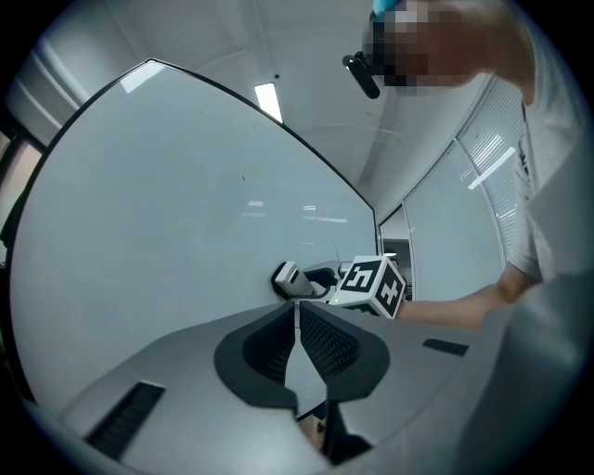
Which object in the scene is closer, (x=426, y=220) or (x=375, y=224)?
(x=375, y=224)

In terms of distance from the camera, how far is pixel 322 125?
6.075 ft

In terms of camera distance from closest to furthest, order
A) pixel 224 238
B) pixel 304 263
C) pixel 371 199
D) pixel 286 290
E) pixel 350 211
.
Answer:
pixel 224 238 → pixel 286 290 → pixel 304 263 → pixel 350 211 → pixel 371 199

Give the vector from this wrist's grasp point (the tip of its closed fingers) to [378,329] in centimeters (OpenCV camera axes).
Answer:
(3.5, -0.4, -5.0)

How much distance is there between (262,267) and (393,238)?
8.546 feet

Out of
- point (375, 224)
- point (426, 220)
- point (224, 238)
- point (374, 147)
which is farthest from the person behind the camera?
point (374, 147)

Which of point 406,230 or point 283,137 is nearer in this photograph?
point 283,137

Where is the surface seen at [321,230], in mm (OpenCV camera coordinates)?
(75, -18, 422)

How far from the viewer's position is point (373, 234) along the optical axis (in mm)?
751

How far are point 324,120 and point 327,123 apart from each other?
0.079 meters

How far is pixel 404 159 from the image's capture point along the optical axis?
5.198 ft

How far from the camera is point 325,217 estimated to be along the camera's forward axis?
1.476ft

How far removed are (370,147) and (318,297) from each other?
109.44 inches

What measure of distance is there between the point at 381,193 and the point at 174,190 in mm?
2967

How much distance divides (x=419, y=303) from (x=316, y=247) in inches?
10.80

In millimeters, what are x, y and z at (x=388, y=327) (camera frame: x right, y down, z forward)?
(50, 50, 61)

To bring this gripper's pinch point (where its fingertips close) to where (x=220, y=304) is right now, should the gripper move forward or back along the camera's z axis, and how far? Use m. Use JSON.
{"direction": "forward", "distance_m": 0.091}

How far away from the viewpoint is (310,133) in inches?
78.67

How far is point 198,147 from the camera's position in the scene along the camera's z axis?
0.683 feet

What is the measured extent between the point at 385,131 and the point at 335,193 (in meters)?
2.299

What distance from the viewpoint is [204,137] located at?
0.217 m

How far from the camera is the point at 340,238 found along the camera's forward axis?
49.0 cm

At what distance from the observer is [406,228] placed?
62.99 inches

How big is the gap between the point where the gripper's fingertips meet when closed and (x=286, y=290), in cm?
17.0

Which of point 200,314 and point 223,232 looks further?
point 223,232

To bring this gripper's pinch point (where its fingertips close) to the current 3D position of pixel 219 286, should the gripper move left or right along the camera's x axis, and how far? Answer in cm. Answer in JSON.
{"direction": "left", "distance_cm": 13.5}

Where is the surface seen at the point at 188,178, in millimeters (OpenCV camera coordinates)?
(-185, -99, 195)
